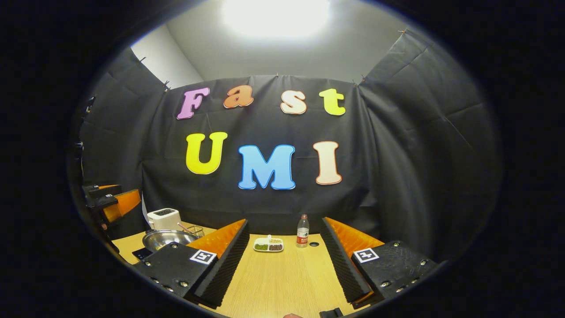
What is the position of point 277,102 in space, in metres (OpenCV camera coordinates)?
(-0.039, -0.465, 0.894)

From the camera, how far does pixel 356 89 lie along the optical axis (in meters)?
0.913

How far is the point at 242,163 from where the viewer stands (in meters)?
0.836

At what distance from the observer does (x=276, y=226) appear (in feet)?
2.635

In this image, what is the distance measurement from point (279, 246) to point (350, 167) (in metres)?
0.683

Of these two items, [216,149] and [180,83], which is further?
[180,83]

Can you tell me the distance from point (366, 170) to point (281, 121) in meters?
0.646

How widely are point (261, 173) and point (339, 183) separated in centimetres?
48.4

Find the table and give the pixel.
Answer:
[282, 274]

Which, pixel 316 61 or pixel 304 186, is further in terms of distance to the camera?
pixel 316 61

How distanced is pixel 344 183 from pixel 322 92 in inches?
29.63

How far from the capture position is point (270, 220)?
0.808 meters

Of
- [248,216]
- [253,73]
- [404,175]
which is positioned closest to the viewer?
[404,175]

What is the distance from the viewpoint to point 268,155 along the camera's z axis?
845 millimetres

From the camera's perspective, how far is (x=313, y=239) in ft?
2.368

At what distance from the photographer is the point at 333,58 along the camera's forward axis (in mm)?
1490

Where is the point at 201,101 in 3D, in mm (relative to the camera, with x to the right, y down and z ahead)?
(-638, -533, 872)

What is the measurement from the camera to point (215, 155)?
82.5cm
